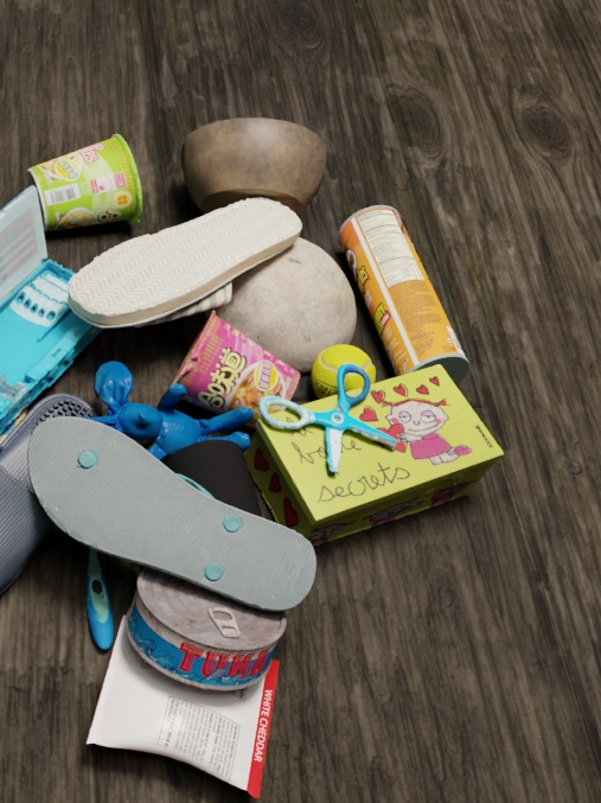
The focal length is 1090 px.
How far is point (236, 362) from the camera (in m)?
1.038
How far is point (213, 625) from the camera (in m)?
0.898
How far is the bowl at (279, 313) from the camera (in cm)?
117.4
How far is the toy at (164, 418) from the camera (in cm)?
103.4
